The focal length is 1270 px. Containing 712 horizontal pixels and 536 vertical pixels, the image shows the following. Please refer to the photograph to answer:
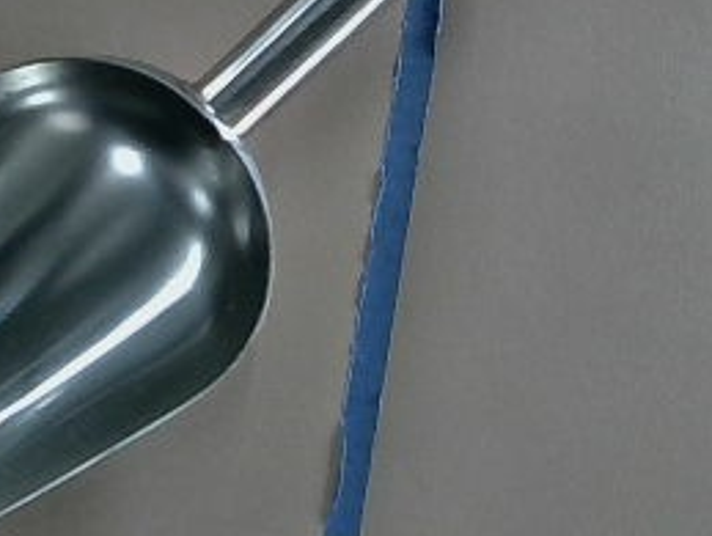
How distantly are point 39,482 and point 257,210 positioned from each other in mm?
99

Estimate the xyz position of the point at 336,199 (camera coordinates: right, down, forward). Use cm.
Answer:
(-0.5, -1.9, 36.3)

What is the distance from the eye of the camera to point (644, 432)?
1.254ft

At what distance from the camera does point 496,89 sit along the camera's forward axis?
0.362 m

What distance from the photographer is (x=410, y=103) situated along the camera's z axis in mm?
360

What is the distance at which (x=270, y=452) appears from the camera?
1.225 ft

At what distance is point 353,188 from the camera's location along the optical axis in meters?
0.363

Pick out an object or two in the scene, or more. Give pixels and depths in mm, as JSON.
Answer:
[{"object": "metal scoop", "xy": [45, 300], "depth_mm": 329}]

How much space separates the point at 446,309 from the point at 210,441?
0.077 meters

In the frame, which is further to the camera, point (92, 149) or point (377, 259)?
point (377, 259)

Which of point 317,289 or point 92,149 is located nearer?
point 92,149

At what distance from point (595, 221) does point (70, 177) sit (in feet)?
0.489

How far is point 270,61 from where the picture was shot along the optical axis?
0.310m

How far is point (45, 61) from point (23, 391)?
90 mm

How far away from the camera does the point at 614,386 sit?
379mm

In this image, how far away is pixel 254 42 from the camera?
310 mm

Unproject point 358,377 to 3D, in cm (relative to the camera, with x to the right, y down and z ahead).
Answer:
(0.0, 3.1, 37.2)
